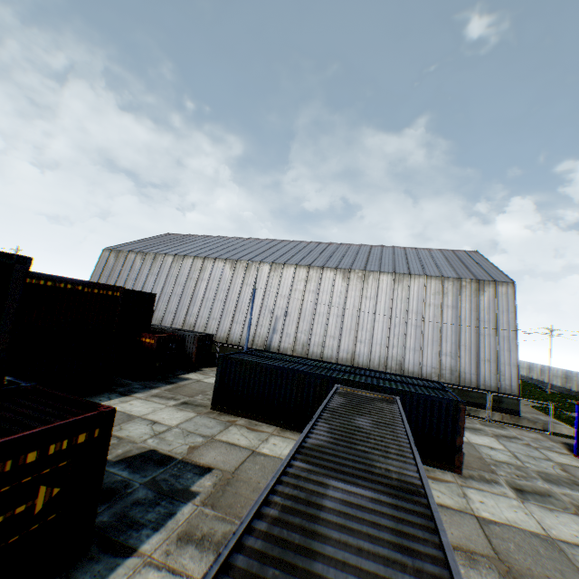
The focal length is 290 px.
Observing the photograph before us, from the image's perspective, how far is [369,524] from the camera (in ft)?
13.2

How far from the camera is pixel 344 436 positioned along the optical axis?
7062 millimetres

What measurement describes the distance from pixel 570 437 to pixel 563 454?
233 inches

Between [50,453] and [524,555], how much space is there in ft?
39.3

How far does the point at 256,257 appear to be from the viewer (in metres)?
34.7

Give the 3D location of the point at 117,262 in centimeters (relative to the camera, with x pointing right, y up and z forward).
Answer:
(-2273, 352, 3819)

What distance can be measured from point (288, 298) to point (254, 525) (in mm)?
26906

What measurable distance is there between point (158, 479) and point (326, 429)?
5851mm

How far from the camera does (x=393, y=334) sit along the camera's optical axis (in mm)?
26656

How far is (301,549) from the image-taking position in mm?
3404

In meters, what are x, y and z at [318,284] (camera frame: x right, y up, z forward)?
(3.05, 0.52, 30.06)

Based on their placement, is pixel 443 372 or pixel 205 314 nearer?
pixel 443 372

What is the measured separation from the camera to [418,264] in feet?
103

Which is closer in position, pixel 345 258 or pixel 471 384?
pixel 471 384

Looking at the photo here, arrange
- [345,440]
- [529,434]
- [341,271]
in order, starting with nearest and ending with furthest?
[345,440], [529,434], [341,271]

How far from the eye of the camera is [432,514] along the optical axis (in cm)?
430

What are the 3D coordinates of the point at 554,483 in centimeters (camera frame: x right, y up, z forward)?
(1160, -851, 1270)

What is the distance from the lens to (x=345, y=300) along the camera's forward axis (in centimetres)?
2877

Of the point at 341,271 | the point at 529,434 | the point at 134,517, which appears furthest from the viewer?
the point at 341,271

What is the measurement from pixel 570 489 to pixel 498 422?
10.4m

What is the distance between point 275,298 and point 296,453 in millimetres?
25105

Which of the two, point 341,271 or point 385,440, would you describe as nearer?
point 385,440

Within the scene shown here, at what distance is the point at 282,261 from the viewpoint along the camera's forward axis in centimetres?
3306
